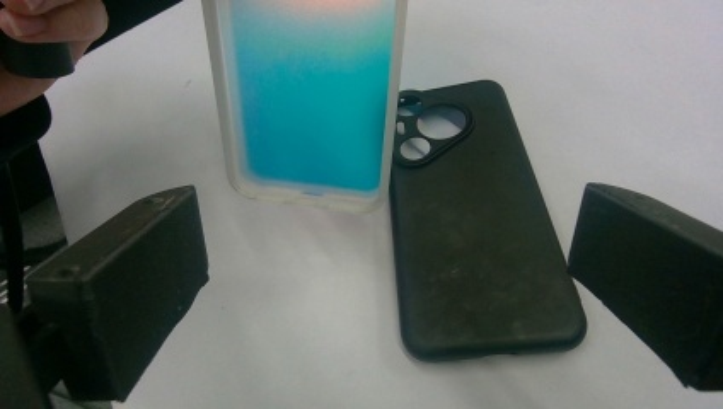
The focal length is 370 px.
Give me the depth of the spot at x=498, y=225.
roughly 17.5 centimetres
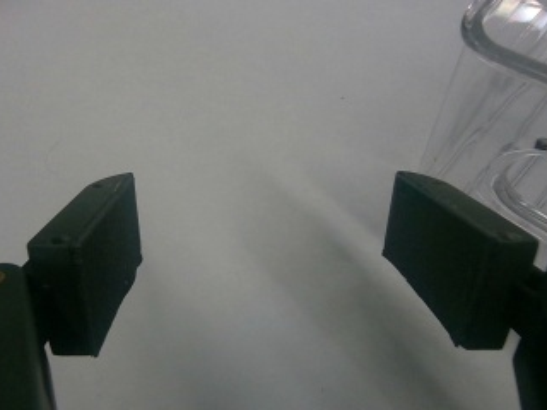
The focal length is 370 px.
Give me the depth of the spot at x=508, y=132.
roughly 13.7 centimetres
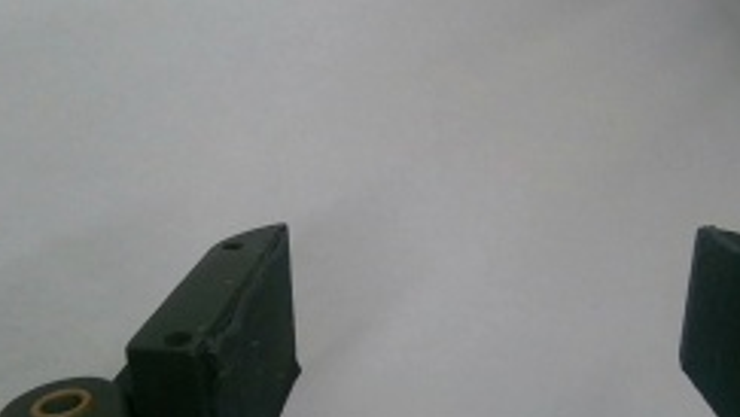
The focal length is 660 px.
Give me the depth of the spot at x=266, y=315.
roughly 9.2 centimetres
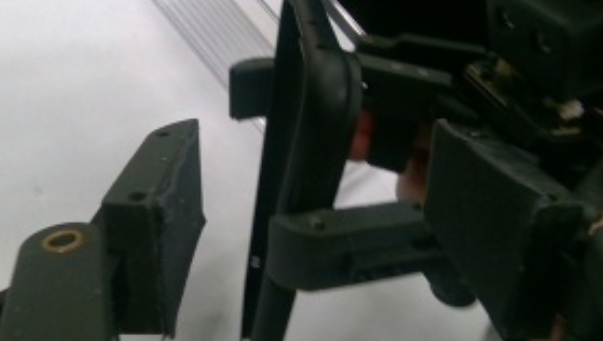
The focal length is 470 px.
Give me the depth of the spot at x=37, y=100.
roughly 24.9 centimetres
